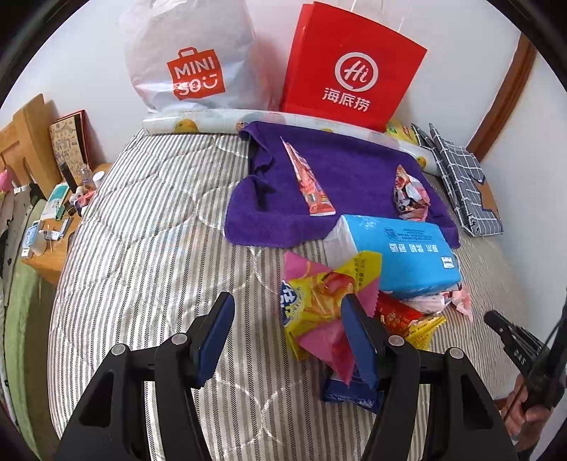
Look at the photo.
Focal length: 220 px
> how far away is the red paper bag near <351, 67> from the camera in this shot
(Unit: inches) Digits only.
11.5
> Which one is less deep in the scene, the long red stick packet near <308, 181> or the purple towel near <340, 170>?
long red stick packet
> in the picture how much farther away the blue tissue pack near <408, 255> is than pixel <197, 395>
(Unit: inches) Digits only.
2.2
